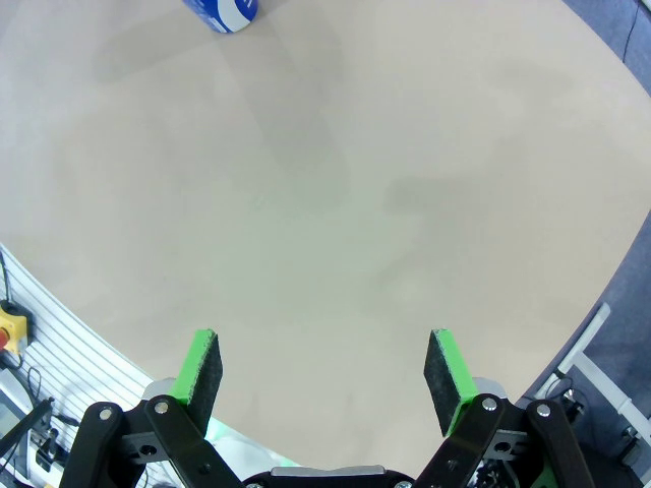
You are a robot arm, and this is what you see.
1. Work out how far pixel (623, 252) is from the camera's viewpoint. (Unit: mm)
316
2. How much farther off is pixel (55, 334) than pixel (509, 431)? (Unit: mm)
449
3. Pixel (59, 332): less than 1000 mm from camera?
yes
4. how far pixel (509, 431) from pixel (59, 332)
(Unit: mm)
703
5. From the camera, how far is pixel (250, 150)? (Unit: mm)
315
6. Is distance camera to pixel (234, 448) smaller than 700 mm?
yes
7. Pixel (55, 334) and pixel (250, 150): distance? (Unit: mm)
540
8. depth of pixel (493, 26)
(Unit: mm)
275
